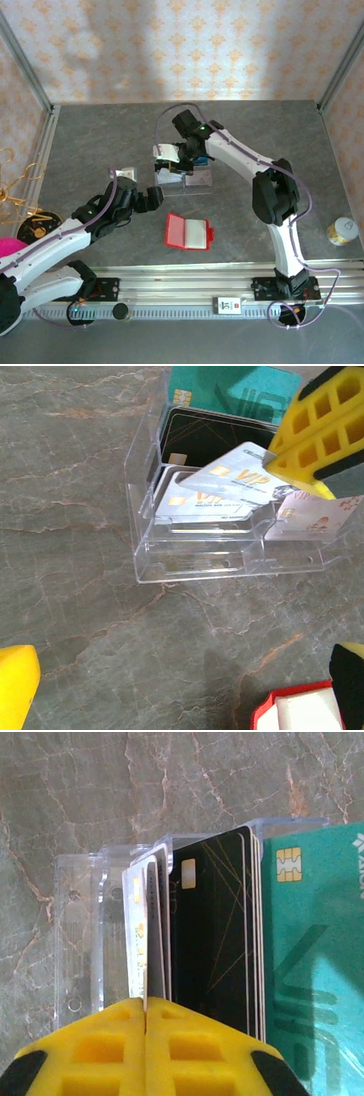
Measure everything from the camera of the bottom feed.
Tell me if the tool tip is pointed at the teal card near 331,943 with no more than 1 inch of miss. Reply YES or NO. NO.
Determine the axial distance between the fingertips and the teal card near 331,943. 0.5 inches.
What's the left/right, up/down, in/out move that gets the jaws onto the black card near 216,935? Right by 0.9 inches, up by 0.4 inches, forward by 1.0 inches.
